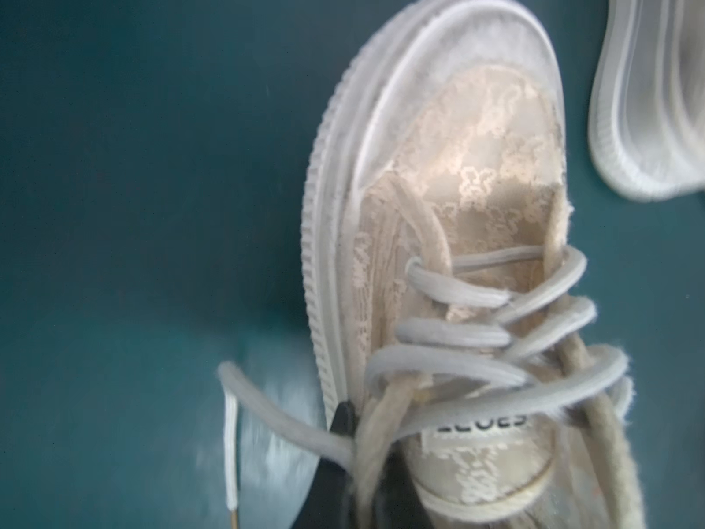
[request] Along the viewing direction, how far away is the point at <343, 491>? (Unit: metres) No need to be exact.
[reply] about 0.07 metres
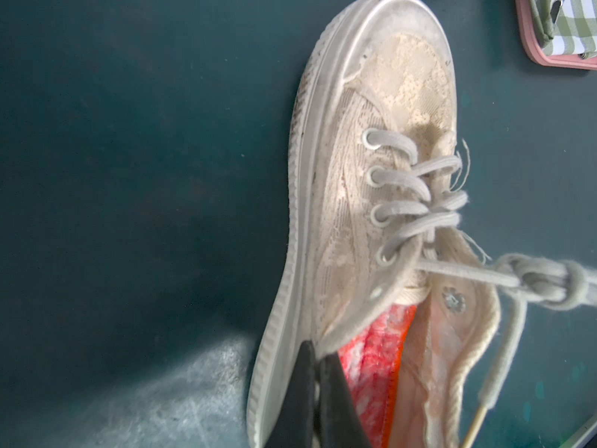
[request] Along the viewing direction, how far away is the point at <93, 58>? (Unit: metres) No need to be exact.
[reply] about 0.11 metres
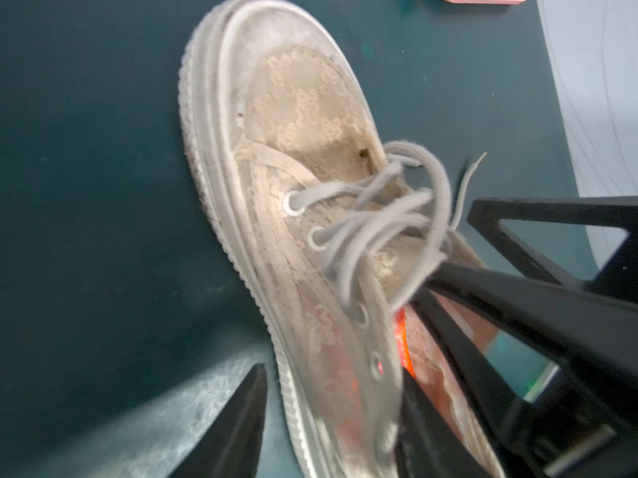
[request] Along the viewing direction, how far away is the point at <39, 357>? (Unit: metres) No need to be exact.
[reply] about 0.10 metres
